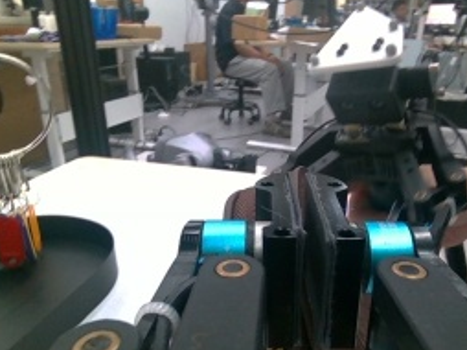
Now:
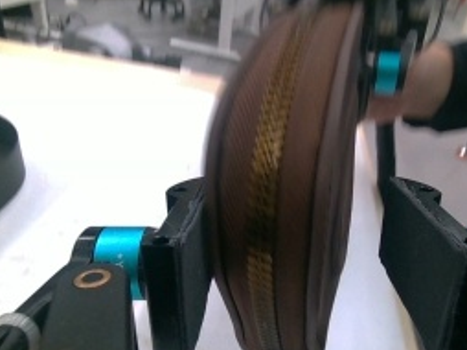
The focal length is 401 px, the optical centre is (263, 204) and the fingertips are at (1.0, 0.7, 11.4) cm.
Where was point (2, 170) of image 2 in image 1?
[101, 271]
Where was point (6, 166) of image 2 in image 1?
[104, 268]
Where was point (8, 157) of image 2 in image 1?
[106, 259]
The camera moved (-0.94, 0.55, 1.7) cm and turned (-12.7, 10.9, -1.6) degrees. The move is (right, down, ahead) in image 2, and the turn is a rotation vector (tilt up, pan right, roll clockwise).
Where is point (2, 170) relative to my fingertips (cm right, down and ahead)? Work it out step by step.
In image 1: (101, 271)
Lens distortion: small
Without the rotation = (101, 271) rotated by (12.7, -10.9, 1.6) degrees = (5, 177)
Disparity in y = 177 − 170 = 7 px, too small to triangulate
Depth by eye ≈ 27.1 cm
Right of the camera ≈ -17.8 cm
Down from the camera ≈ -2.3 cm
From the fingertips = (right, down, depth) − fingertips = (-17.8, -2.3, 27.1) − (1.0, 0.7, 11.4) = (-18.8, -3.0, 15.7) cm
Is that point where the fingertips would close? no
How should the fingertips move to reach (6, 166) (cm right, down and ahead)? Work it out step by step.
In image 1: (104, 268)
Lens distortion: small
Without the rotation = (104, 268) rotated by (12.7, -10.9, 1.6) degrees = (9, 174)
Disparity in y = 174 − 166 = 8 px, too small to triangulate
Depth by eye ≈ 27.5 cm
Right of the camera ≈ -17.8 cm
Down from the camera ≈ -2.6 cm
From the fingertips = (right, down, depth) − fingertips = (-17.8, -2.6, 27.5) − (1.0, 0.7, 11.4) = (-18.8, -3.3, 16.1) cm
Is that point where the fingertips would close? no
